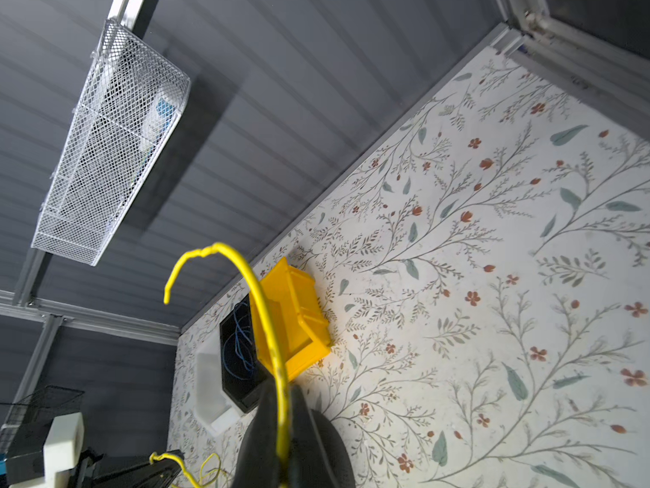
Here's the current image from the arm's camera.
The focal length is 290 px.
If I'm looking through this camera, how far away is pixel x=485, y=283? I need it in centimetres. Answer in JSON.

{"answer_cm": 38.4}

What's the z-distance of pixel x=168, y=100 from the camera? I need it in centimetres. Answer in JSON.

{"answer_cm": 35.1}

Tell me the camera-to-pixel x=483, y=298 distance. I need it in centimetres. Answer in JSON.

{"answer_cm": 38.0}

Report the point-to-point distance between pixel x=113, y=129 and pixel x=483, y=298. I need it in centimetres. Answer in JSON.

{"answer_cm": 55.5}

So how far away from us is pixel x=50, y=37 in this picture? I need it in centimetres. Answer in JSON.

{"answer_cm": 35.0}

